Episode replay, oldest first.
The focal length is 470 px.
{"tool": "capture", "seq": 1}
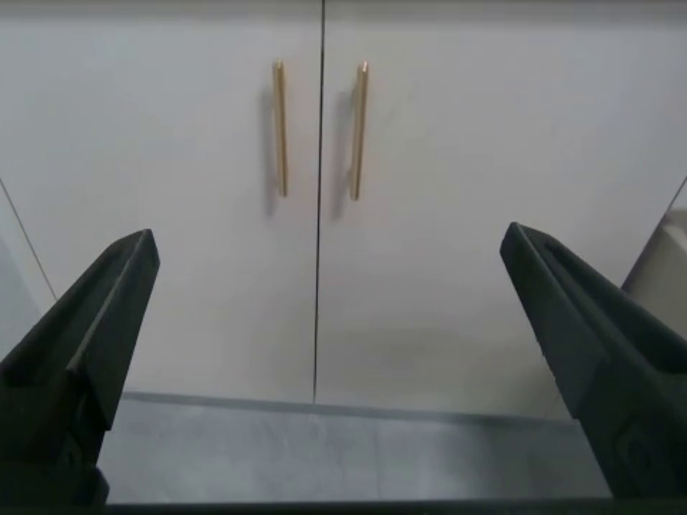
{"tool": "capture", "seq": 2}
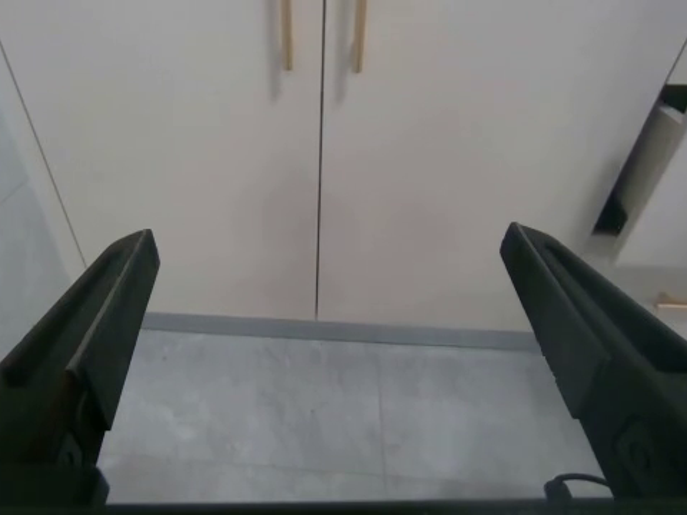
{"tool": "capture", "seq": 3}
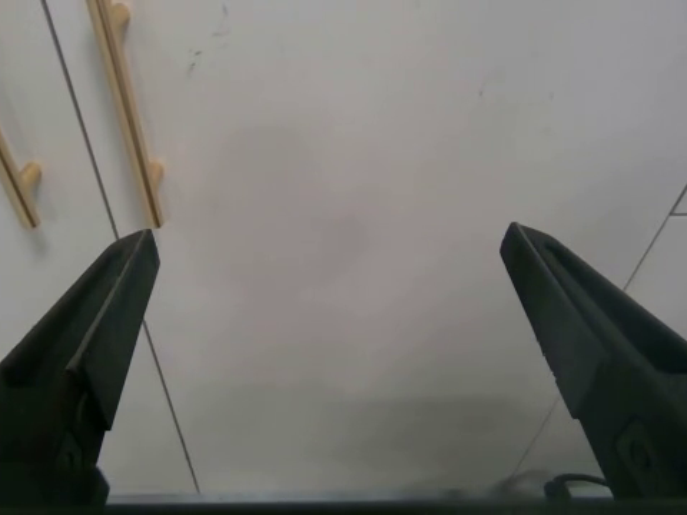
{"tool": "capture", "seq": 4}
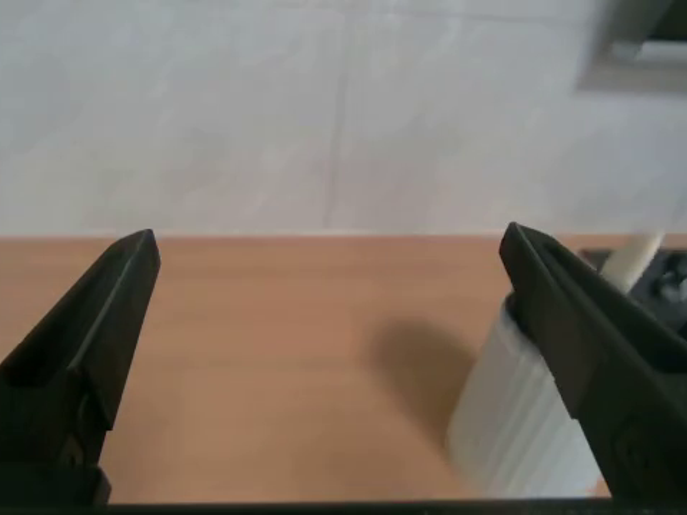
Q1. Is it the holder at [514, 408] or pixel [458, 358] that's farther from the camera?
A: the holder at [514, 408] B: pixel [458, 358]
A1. B

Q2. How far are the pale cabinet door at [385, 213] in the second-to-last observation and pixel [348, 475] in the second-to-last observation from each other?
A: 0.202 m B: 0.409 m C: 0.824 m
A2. B

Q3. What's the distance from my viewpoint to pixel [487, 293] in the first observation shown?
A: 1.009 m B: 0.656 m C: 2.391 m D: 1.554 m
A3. B

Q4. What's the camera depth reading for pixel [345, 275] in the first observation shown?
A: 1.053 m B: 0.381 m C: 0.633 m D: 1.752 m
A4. C

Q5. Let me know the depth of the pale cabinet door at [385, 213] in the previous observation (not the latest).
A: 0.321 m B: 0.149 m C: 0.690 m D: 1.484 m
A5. A

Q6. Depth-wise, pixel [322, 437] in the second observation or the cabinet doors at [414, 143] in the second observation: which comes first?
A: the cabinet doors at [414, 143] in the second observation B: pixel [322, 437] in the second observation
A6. A

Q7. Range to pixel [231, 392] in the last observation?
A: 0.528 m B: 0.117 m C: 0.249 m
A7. A

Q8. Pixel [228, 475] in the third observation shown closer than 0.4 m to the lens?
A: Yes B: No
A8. B

